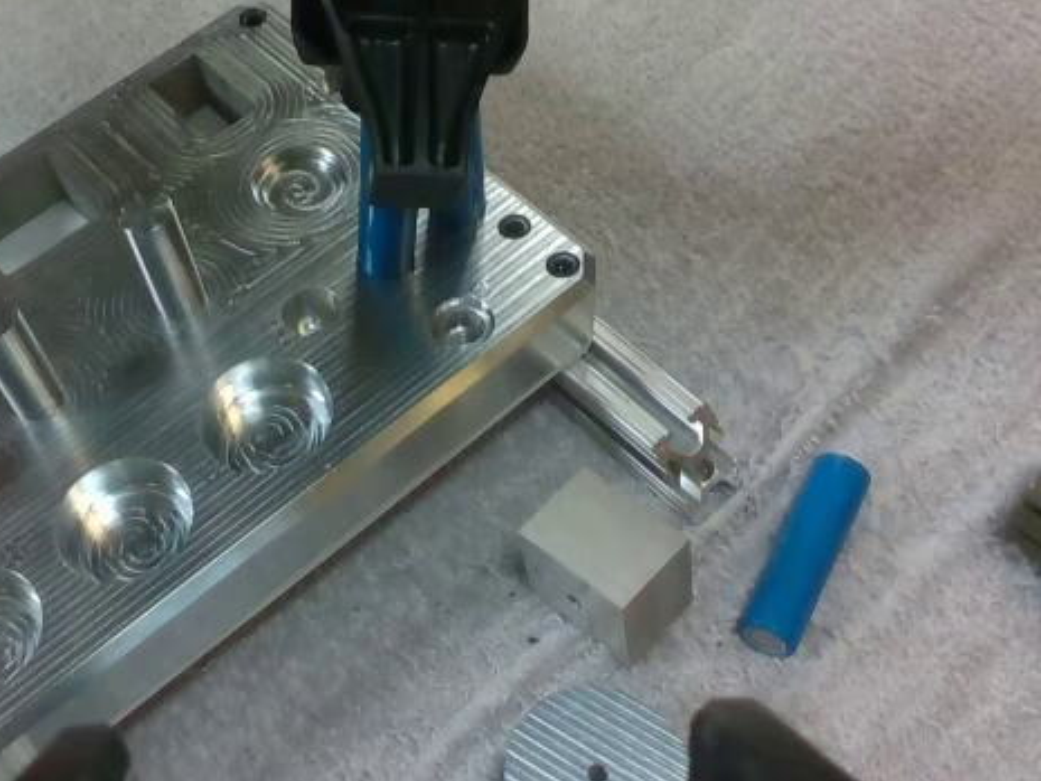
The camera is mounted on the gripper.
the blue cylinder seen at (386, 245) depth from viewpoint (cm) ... 41.6
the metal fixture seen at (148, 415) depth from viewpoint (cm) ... 41.3
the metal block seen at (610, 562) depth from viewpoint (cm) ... 38.6
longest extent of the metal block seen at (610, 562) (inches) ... 2.1
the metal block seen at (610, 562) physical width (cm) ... 3.4
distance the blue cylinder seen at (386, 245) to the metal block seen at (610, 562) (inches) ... 4.6
